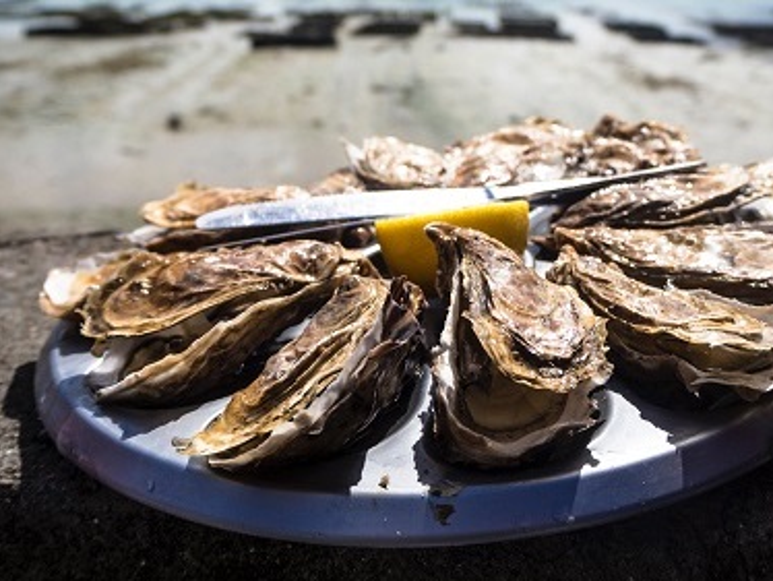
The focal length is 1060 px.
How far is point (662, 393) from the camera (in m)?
0.339
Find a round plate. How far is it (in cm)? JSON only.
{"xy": [408, 472], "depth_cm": 31.1}
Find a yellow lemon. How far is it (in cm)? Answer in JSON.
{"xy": [422, 251], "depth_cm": 38.3}
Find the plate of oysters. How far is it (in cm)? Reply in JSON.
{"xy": [464, 352], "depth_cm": 32.3}
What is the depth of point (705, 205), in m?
0.420
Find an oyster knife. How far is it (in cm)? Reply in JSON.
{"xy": [416, 199], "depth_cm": 40.4}
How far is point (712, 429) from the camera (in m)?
0.323
